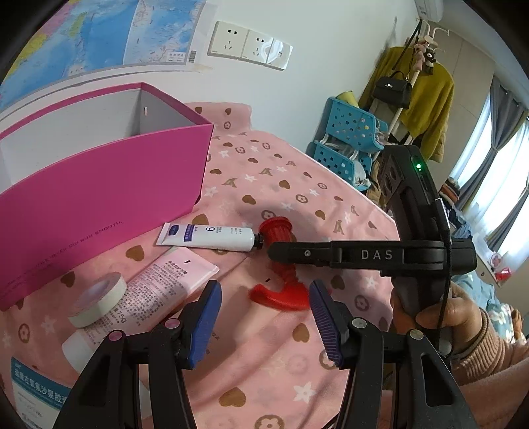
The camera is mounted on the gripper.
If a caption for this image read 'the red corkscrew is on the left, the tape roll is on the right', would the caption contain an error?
yes

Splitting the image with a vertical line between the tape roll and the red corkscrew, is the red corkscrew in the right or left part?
right

